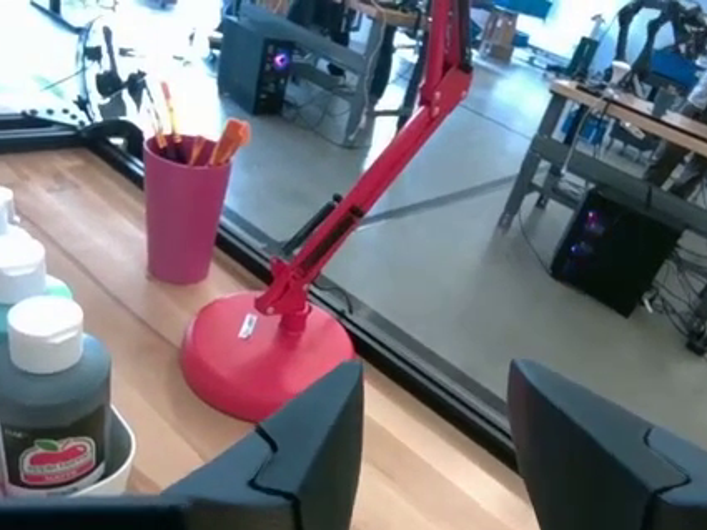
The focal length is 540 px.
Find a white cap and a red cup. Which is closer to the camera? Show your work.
White cap: at (45, 318), depth ≈ 22.2 cm
Red cup: at (187, 188), depth ≈ 47.8 cm
Comparison: 22.2 < 47.8
Closer to the camera: white cap
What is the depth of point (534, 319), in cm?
235.8
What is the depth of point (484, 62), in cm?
483.1
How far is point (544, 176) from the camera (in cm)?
322.0
